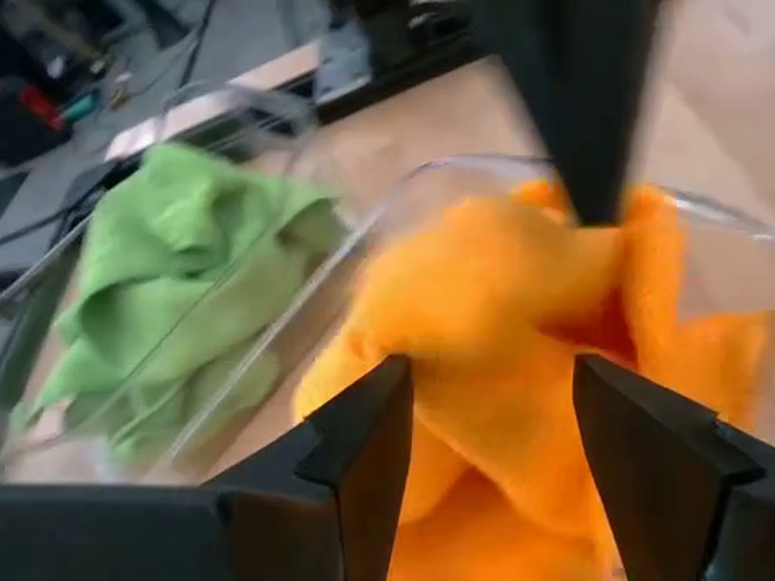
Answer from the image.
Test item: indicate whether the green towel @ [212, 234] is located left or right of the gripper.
left
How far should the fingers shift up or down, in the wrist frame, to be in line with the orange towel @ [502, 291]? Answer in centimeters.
up by 1.4
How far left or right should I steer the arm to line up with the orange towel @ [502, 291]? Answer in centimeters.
right by 0.3
